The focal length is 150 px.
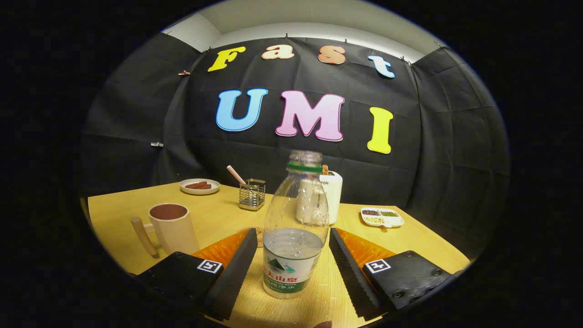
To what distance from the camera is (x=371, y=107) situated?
2.224 feet

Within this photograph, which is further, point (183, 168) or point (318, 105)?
point (183, 168)

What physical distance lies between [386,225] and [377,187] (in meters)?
0.391

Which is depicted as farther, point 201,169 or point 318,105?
point 201,169

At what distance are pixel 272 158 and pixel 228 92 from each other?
0.570 metres

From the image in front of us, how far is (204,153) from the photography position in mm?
798

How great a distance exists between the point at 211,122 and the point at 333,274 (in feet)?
3.240

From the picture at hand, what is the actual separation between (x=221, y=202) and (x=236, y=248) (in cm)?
44.7

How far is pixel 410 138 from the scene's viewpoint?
671 millimetres

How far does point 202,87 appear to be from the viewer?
2.527 feet

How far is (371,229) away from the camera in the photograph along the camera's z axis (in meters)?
0.368

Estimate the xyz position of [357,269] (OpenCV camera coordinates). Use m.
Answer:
(0.040, 0.073, 0.069)

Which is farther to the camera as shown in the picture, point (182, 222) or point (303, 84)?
point (303, 84)

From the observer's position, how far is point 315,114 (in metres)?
0.706

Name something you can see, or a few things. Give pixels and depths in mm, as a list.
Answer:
- table [410, 241]: 266 mm
- bottle [294, 228]: 116 mm

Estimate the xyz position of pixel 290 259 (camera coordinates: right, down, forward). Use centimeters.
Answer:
(-0.4, 9.1, 11.0)

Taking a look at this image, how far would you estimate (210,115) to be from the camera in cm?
77.2

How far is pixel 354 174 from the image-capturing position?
0.715 metres
